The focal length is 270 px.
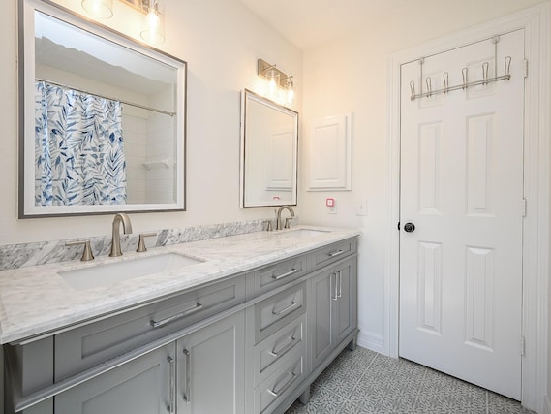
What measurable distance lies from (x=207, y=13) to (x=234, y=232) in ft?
4.73

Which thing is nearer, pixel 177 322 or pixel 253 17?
pixel 177 322

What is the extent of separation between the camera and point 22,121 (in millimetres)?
1088

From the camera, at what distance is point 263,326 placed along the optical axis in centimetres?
131

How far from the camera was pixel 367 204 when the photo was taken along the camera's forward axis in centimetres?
219

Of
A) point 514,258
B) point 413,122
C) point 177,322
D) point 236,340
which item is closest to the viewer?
point 177,322

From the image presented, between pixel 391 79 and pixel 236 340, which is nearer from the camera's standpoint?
pixel 236 340

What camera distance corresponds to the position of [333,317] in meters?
1.86

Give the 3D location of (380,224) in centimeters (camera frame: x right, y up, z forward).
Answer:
(84, -14, 213)

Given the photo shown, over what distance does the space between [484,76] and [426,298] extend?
1.53 meters

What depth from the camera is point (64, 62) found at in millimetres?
1195

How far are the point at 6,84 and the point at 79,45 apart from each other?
1.12ft

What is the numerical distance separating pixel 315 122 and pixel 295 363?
6.39ft

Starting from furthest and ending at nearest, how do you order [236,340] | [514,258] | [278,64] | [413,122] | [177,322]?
1. [278,64]
2. [413,122]
3. [514,258]
4. [236,340]
5. [177,322]

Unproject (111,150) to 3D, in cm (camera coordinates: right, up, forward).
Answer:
(-80, 27, 135)

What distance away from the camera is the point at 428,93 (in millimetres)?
1878

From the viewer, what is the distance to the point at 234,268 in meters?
1.10

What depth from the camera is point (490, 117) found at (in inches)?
65.3

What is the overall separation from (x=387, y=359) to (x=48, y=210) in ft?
7.59

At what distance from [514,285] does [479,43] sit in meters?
1.54

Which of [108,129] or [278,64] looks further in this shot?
[278,64]

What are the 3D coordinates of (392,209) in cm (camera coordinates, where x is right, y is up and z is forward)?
(91, -2, 205)

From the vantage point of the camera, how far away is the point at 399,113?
2.02 metres
